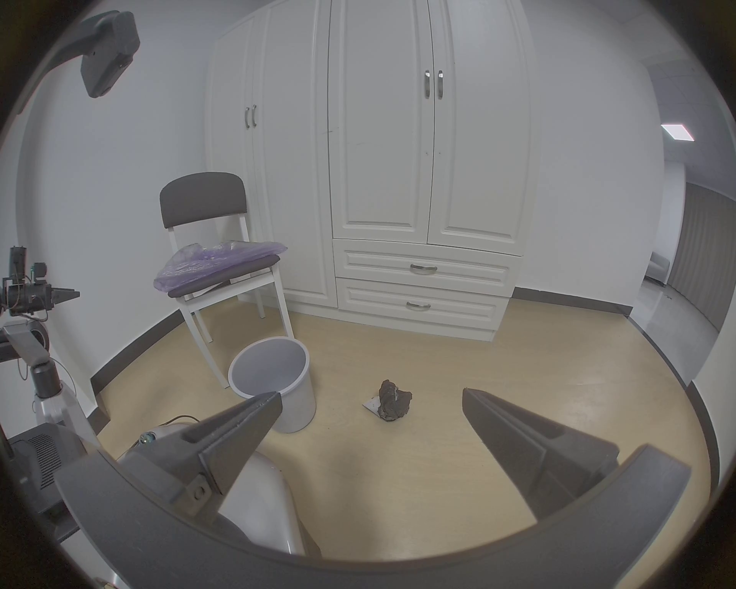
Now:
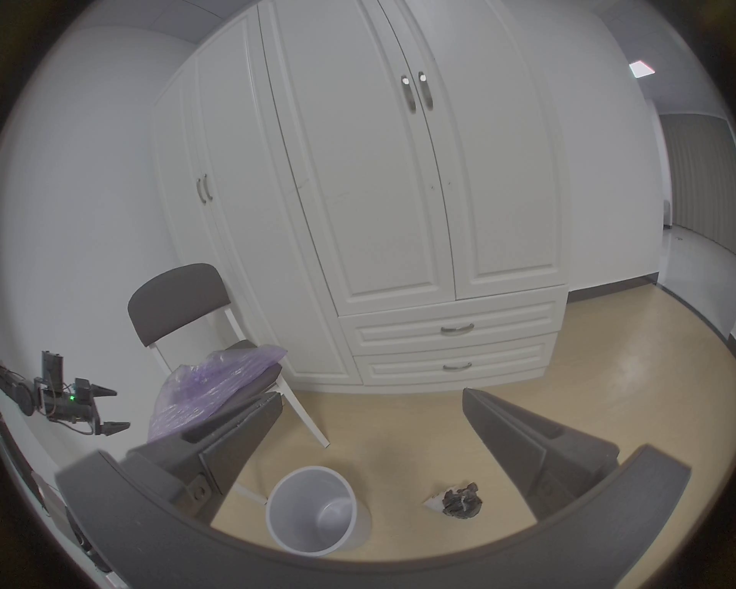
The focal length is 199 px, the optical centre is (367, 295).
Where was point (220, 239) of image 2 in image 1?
[252, 159]
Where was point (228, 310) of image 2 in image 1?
[242, 217]
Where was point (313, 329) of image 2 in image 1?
[309, 248]
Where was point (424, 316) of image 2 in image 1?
[399, 251]
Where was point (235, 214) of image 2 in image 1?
[272, 141]
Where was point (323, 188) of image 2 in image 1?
[347, 136]
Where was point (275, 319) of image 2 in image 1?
[279, 234]
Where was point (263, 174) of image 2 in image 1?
[304, 116]
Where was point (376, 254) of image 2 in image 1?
[374, 193]
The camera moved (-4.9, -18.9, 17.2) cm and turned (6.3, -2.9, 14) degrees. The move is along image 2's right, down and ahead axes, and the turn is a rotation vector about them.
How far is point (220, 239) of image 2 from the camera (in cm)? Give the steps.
In image 1: (252, 159)
Lens distortion: too large to triangulate
Estimated depth ~ 66.1 cm
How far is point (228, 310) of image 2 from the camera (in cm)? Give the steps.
In image 1: (242, 217)
Lens distortion: too large to triangulate
Estimated depth ~ 70.9 cm
